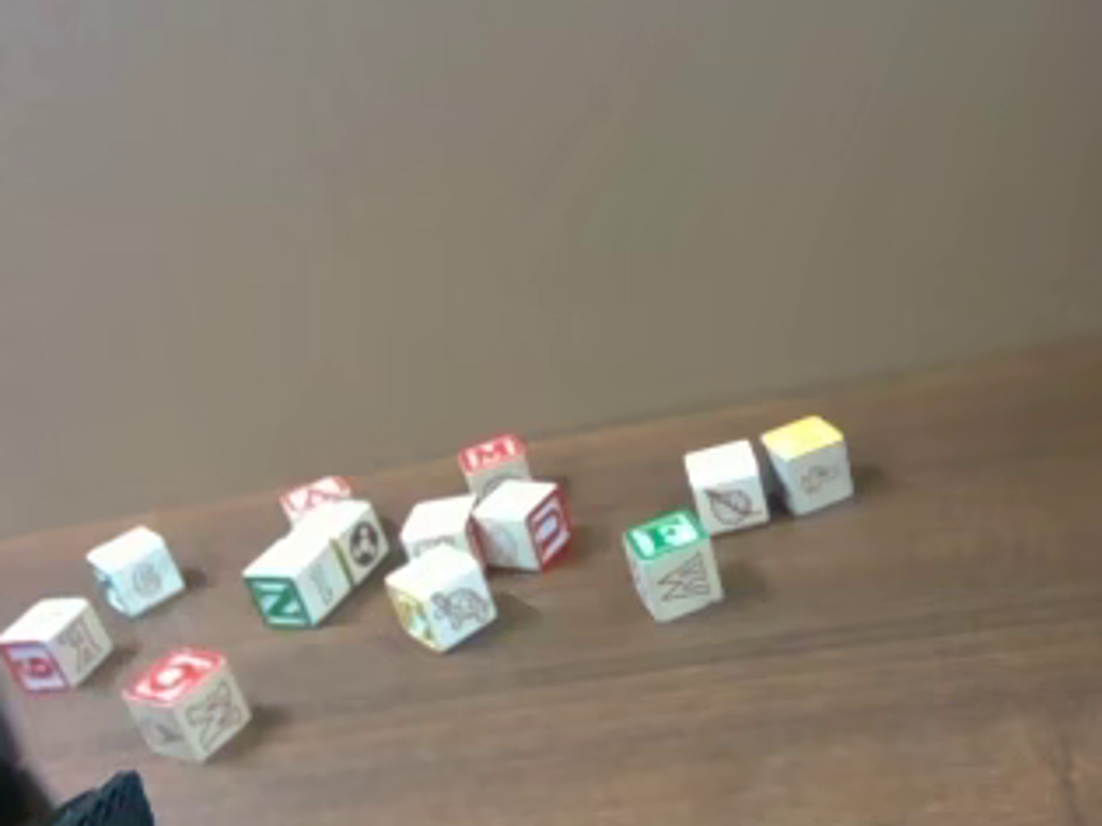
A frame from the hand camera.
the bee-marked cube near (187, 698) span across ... 4.0cm.
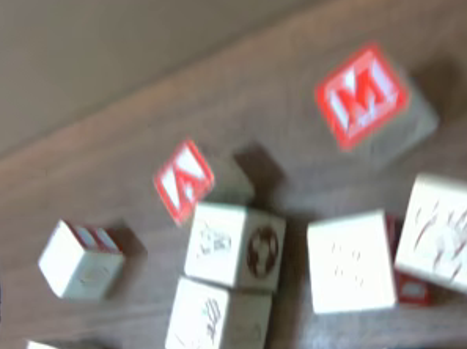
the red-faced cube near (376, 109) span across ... 3.4cm.
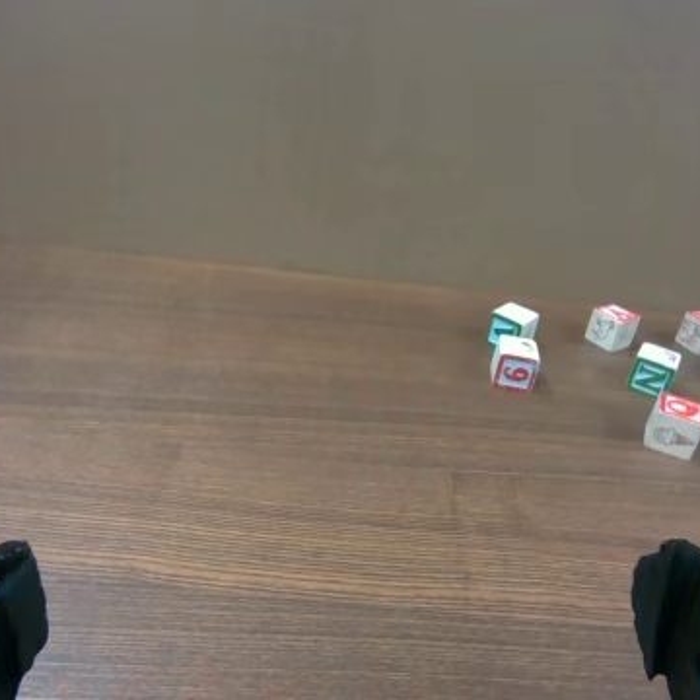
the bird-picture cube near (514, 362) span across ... 3.4cm.
